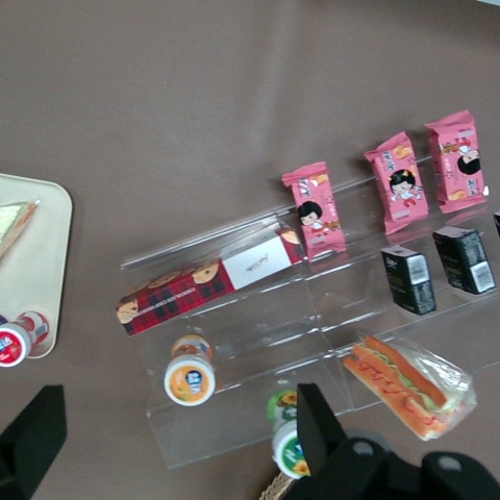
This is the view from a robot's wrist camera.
1. Left/right offset of the sandwich at [426, 391] with respect to the end effector?
right 20.8cm
2. Vertical offset of the sandwich at [426, 391] w.r.t. gripper axis, end-effector frame.
down 10.3cm
3. Forward gap along the tool axis between gripper tips and the sandwich at [426, 391]?
20.1cm
